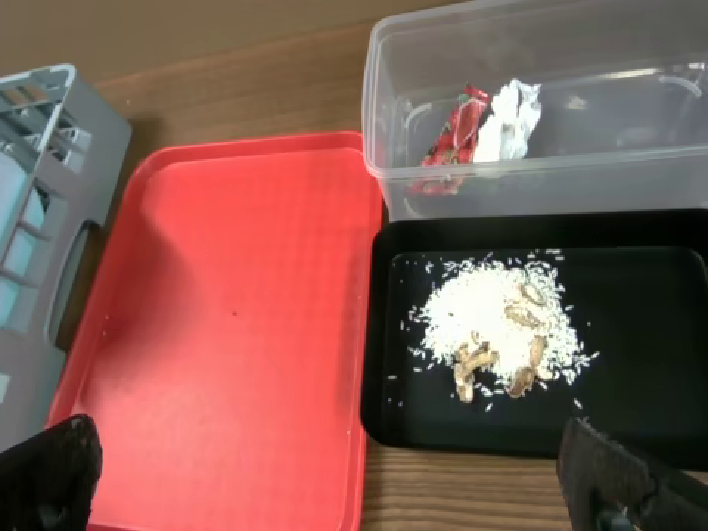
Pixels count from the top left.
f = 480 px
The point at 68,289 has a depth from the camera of 19.3 inches.
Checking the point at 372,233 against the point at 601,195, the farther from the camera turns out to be the point at 372,233.
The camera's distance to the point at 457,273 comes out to 16.7 inches.
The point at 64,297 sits 19.0 inches from the camera.
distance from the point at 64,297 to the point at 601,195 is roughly 20.1 inches
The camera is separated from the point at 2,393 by 15.9 inches.
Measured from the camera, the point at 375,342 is 15.5 inches away.
